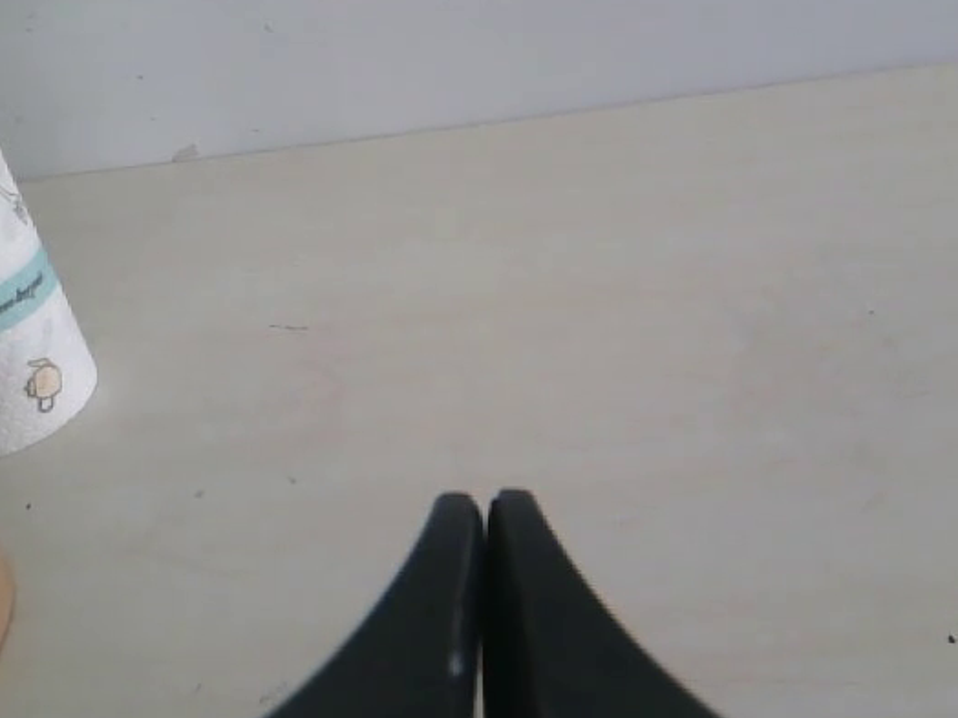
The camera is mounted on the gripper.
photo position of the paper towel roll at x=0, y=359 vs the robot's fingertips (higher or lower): higher
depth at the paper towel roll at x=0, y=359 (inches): 15.7
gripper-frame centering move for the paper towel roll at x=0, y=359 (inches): left 8.3, down 3.3
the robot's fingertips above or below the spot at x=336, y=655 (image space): above
